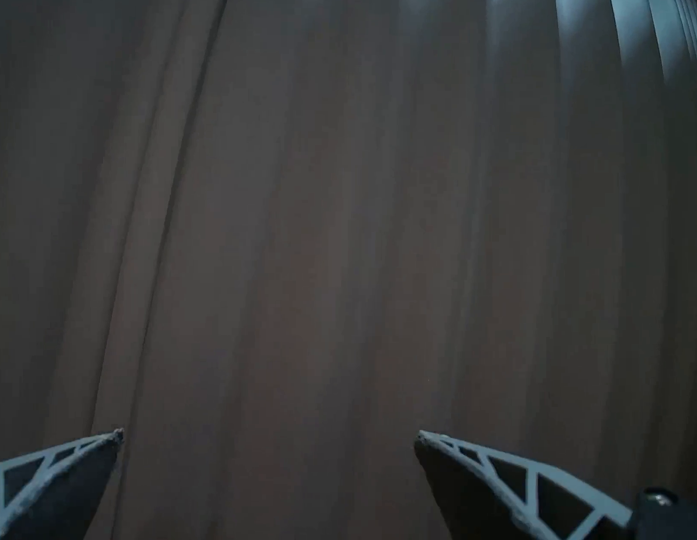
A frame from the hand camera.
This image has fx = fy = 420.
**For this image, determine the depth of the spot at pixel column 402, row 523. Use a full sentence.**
From the viewpoint of this photo, the spot at pixel column 402, row 523 is 30.7 inches away.

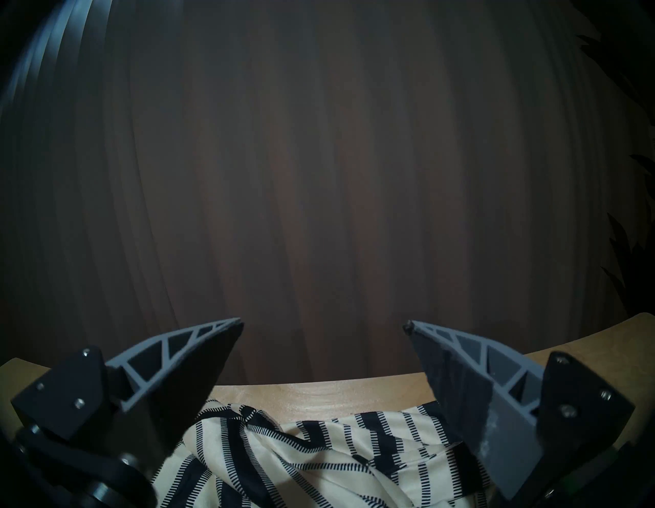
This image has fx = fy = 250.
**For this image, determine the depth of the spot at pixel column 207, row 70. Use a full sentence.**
From the viewpoint of this photo, the spot at pixel column 207, row 70 is 26.7 inches away.

